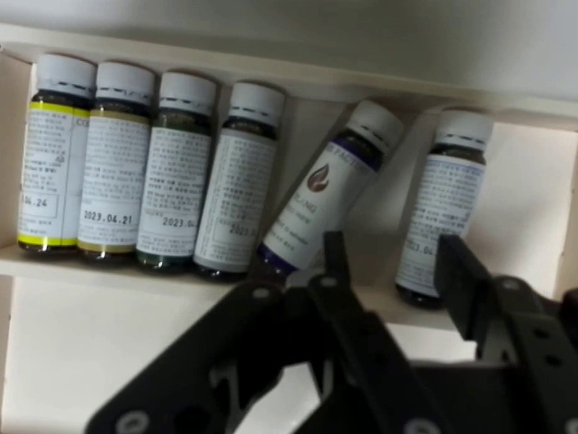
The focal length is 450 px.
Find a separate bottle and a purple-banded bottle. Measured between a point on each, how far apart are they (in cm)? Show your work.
Separate bottle: at (444, 197), depth ≈ 17.7 cm
Purple-banded bottle: at (320, 197), depth ≈ 17.8 cm
Offset in the image plane ≈ 4.8 cm
Depth offset = 17.8 − 17.7 = 0.1 cm
Straight-line distance = √(offset in the image plane² + depth offset²) = √(4.8² + 0.1²) = 4.8 cm
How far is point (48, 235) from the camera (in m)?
0.178
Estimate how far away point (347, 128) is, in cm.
18.0
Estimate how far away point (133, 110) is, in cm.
17.7
